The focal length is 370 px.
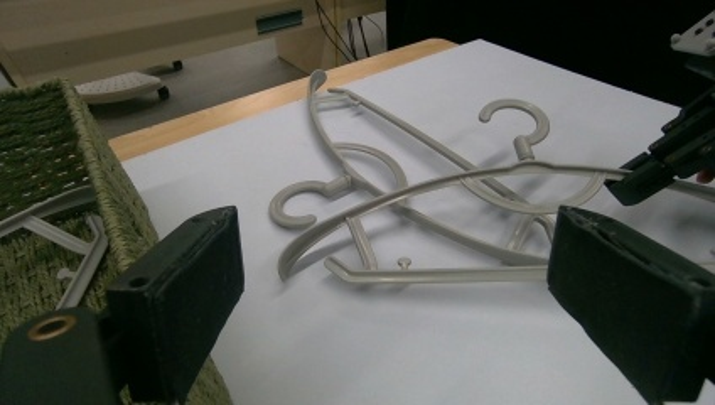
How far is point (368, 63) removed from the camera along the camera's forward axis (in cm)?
61.0

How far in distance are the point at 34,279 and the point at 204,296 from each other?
0.289m

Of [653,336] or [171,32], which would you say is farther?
[171,32]

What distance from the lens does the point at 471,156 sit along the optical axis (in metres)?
0.405

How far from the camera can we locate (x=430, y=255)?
302 mm

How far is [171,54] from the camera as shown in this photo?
4.271 feet

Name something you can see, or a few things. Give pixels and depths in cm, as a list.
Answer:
- green woven basket (51, 152): 29.1 cm

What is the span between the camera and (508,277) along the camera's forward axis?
279mm

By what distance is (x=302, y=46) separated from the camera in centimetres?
188.9

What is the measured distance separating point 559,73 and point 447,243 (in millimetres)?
418

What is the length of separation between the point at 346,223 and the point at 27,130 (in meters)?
0.255

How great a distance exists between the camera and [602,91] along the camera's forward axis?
20.41 inches

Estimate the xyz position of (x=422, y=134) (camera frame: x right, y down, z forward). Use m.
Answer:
(0.071, -0.076, 0.406)

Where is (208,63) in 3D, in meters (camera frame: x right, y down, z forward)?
(-0.836, -0.778, 2.032)

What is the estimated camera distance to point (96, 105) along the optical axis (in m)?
1.685

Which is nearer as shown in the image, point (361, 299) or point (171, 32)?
point (361, 299)

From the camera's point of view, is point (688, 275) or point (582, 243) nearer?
point (688, 275)

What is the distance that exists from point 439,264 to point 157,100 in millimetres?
1829
